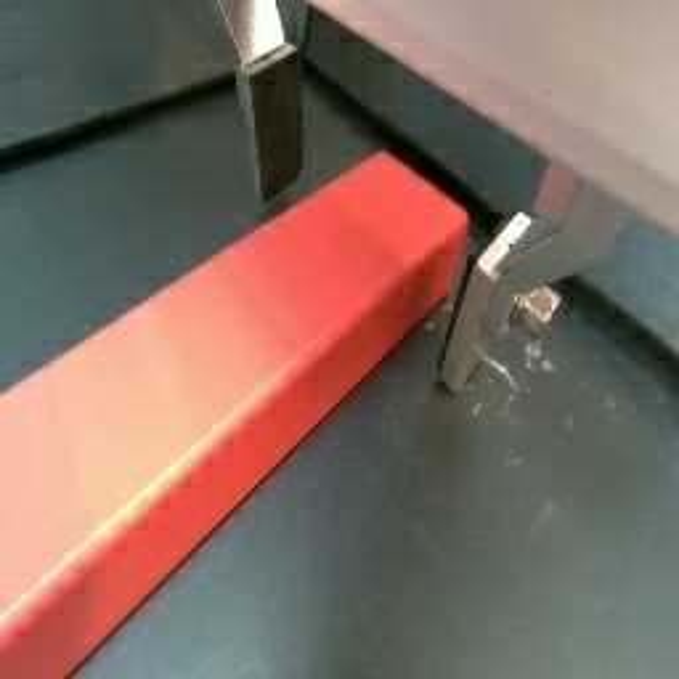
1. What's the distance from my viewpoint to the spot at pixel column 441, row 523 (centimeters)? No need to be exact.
The camera is 11 cm from the spot at pixel column 441, row 523.
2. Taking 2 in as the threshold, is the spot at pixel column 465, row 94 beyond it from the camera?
yep
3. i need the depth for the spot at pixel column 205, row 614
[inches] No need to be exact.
Estimated at 4 in.
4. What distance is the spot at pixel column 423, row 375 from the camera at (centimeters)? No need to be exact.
Roughly 13 cm.
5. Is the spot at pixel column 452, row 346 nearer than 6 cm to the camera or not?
nope
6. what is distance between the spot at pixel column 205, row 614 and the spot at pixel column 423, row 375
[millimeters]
roughly 79 mm
